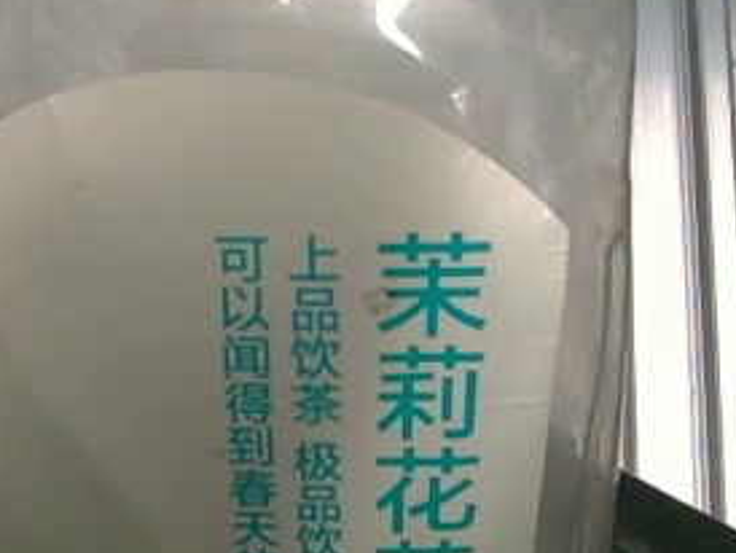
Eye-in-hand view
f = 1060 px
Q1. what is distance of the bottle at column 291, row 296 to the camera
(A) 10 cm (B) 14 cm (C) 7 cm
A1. (C) 7 cm

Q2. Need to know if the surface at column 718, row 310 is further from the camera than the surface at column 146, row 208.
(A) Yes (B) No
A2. (A) Yes

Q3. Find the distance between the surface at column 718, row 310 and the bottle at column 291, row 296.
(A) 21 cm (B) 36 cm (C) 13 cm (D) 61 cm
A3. (B) 36 cm

